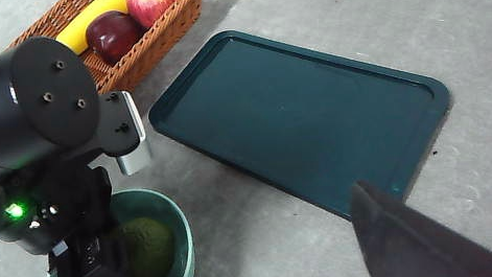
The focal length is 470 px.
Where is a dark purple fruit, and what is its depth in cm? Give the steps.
Location: (111, 33)
Opposite edges: (95, 51), (131, 16)
Apparent size = sqrt((131 - 95)^2 + (51 - 16)^2) = 50 px
Actual size: about 6.2 cm
Depth = focal length * actual size / apparent size = 470 * 6.2 / 50 = 58.3 cm
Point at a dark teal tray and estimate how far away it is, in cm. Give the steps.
Location: (304, 117)
Opposite edges: (191, 60), (423, 164)
Apparent size = sqrt((423 - 191)^2 + (164 - 60)^2) = 254 px
Actual size: about 27.0 cm
Depth = focal length * actual size / apparent size = 470 * 27.0 / 254 = 50.0 cm
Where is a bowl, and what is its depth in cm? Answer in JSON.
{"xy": [185, 257], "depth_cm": 37.6}
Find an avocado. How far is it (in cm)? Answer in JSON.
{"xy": [146, 245], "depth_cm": 36.7}
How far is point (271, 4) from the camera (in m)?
0.60
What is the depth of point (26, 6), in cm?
80.8
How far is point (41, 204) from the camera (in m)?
0.29
